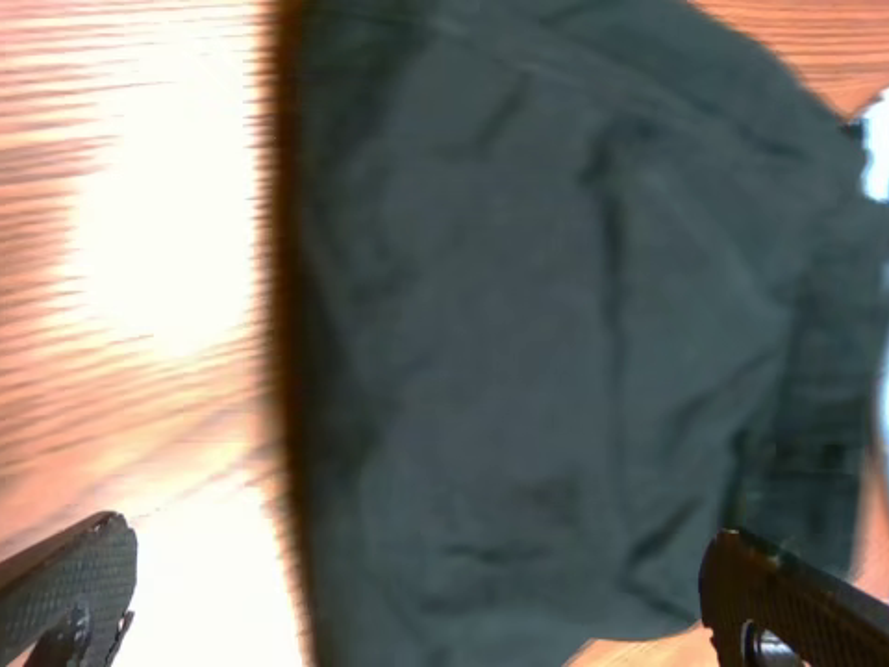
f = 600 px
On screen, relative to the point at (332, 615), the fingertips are higher.
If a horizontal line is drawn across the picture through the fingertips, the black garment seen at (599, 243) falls above it.
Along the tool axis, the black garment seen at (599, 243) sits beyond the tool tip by 173 mm.
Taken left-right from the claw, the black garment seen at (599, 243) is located 74 mm right.
